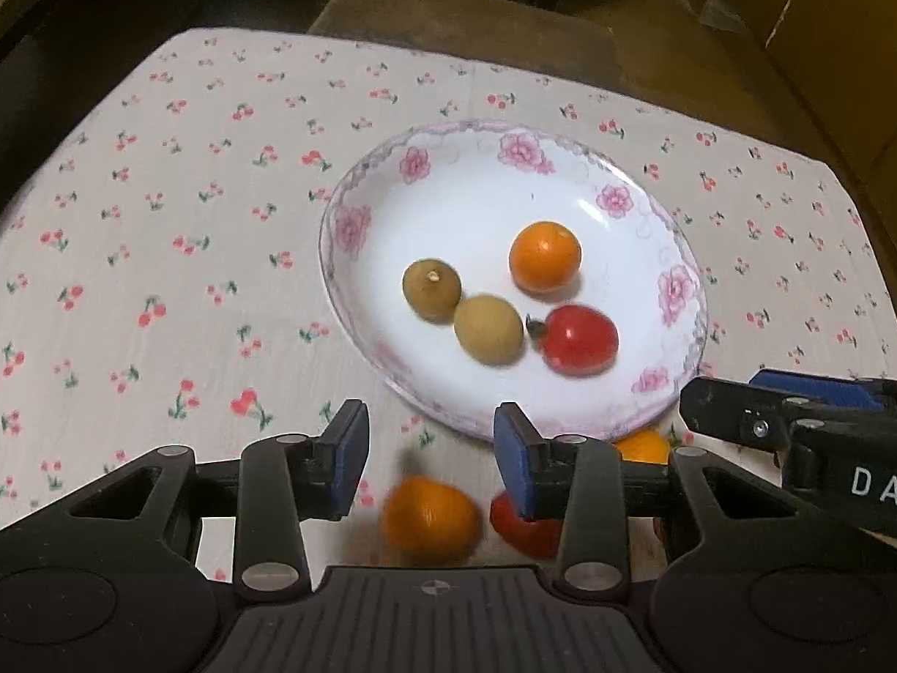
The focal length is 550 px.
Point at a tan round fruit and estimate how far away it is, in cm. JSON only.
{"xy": [487, 324], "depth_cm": 22.7}
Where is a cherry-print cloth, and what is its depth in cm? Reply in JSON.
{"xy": [145, 301], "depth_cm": 23.5}
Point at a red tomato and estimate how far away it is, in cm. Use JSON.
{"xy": [576, 341], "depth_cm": 22.4}
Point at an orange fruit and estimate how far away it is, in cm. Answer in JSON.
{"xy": [544, 255], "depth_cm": 24.5}
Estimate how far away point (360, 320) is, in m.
0.221
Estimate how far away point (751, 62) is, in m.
0.998
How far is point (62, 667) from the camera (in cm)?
3.7
